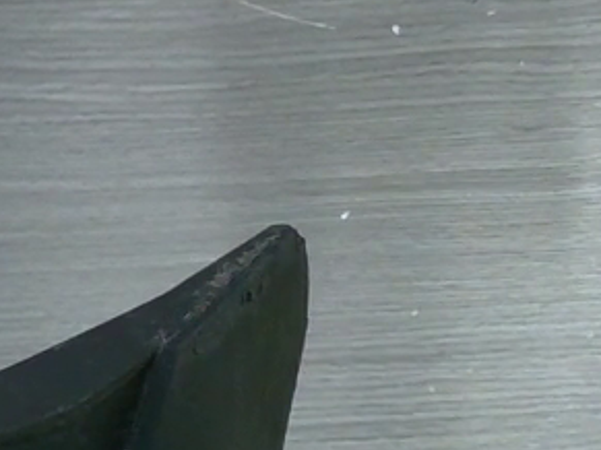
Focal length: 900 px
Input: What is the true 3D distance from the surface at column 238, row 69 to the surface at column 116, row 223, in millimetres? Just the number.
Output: 76
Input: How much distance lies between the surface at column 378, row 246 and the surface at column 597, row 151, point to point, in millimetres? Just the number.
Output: 91
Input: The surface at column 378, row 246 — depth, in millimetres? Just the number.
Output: 345
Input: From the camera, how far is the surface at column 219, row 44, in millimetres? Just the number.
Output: 349
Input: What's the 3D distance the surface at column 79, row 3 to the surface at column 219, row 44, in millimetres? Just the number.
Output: 55
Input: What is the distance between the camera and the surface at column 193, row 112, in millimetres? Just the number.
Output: 354
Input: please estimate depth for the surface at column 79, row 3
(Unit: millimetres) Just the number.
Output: 358
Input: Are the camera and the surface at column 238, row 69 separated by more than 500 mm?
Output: no
